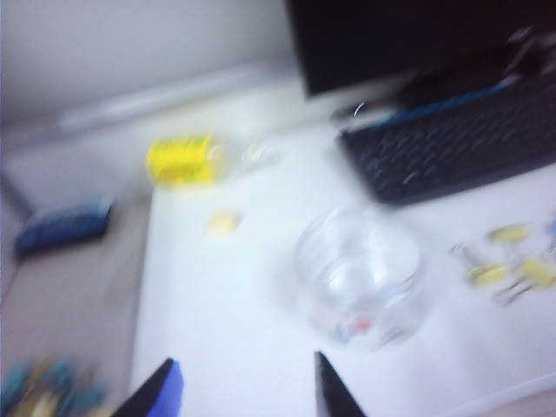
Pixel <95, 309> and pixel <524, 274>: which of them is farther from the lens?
pixel <95, 309>
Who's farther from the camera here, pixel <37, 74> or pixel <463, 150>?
pixel <37, 74>
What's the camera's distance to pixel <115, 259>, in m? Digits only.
0.535
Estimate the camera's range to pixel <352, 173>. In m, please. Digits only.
0.481
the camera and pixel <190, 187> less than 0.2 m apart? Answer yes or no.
No
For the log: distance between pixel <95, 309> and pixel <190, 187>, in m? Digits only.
0.188
